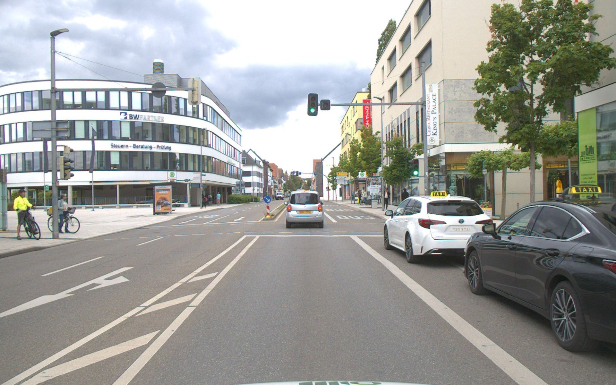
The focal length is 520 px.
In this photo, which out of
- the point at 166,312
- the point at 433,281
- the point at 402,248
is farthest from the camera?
the point at 402,248

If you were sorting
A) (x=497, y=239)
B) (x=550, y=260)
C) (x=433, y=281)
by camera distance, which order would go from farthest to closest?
(x=433, y=281), (x=497, y=239), (x=550, y=260)

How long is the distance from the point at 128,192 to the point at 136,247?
63.0m

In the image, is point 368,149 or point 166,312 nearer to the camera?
point 166,312

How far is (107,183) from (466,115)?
48.3 m

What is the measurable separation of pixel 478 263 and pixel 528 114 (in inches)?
343

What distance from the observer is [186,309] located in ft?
22.0

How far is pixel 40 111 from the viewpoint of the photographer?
6440 cm

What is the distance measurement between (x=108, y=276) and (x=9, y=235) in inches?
579

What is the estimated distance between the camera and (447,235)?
34.8ft

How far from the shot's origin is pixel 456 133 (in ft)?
103

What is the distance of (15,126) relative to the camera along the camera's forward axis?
218 feet

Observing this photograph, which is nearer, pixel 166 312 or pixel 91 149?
pixel 166 312

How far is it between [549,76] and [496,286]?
30.9ft

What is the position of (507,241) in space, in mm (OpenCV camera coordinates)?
(2613, 666, 6964)

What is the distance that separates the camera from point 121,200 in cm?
7510

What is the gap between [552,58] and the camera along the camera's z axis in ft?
41.8

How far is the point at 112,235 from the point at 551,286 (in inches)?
803

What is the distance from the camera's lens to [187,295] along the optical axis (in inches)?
303

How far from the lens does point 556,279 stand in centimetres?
550

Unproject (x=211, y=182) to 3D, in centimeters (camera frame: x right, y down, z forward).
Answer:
(-1324, -93, 6738)

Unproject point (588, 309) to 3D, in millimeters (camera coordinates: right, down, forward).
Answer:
(2576, 1072, 4844)

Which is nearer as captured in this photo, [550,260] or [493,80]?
[550,260]
